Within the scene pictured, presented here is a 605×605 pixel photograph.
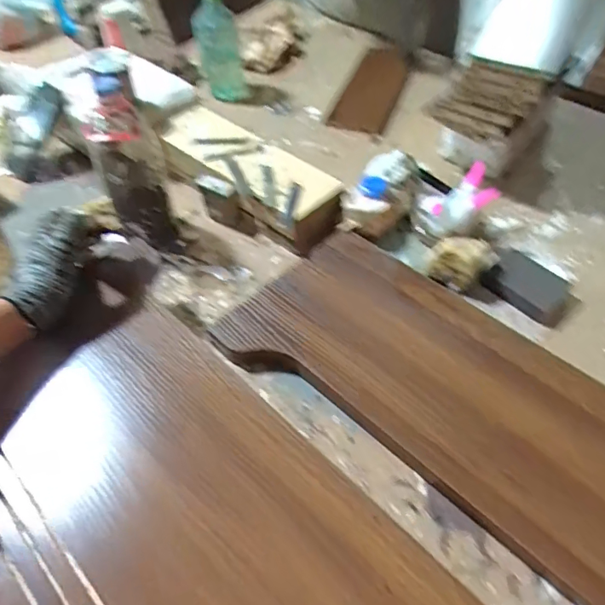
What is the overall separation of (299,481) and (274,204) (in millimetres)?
410

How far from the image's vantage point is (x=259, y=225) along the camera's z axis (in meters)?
0.733

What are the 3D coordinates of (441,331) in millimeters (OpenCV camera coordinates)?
(163, 34, 566)

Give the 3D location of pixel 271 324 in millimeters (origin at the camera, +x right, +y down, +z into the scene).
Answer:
(-38, 27, 590)

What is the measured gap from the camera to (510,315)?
0.647 metres

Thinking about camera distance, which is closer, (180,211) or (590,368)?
(590,368)

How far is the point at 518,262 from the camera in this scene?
67.0 centimetres

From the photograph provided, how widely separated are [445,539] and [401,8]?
1108mm

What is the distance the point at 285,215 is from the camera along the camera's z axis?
68.5 cm

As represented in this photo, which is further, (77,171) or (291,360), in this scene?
(77,171)

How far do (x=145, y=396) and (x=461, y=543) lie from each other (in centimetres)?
33.8

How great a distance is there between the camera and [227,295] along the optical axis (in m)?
0.665

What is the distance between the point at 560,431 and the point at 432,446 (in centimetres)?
13.3

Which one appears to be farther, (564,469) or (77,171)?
(77,171)

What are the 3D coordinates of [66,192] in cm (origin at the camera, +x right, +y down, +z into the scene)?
(-41.2, -19.2, 84.3)

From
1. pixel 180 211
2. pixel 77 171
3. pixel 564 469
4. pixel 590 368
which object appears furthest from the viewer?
pixel 77 171

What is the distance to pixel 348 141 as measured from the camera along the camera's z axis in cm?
90.1

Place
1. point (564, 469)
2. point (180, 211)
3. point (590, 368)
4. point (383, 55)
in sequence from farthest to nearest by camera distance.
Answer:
point (383, 55) > point (180, 211) > point (590, 368) > point (564, 469)

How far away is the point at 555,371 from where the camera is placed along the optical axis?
1.776 feet

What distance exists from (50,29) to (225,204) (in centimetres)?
73.4

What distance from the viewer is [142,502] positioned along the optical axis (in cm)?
39.7

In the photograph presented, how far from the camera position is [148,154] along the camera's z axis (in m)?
0.604

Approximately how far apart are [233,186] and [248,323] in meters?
0.231
